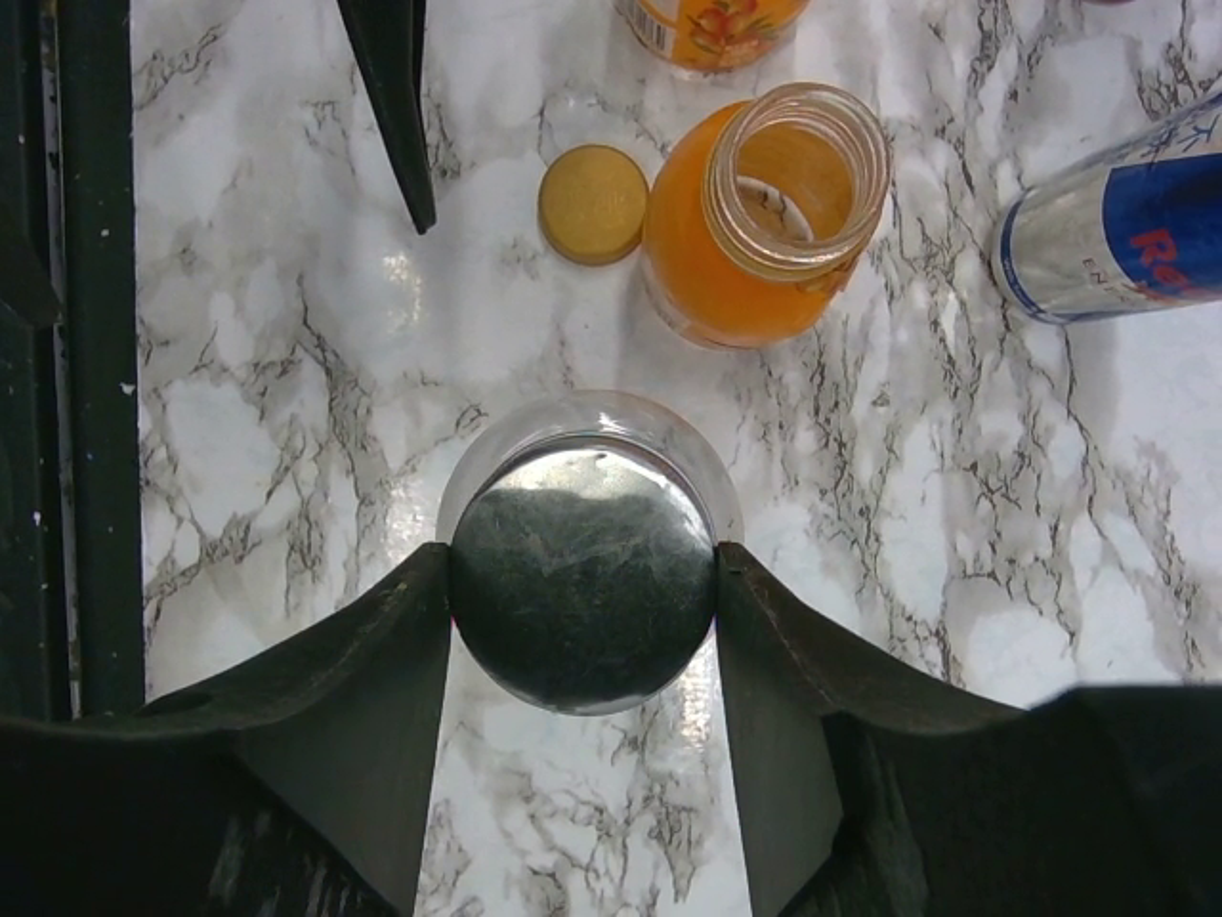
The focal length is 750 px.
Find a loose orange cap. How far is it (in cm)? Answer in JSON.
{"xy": [594, 203], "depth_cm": 25.9}
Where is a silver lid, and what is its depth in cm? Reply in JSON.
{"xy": [583, 621], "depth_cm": 14.0}
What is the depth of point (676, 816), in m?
0.289
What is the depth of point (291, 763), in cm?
7.1
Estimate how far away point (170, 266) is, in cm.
27.1
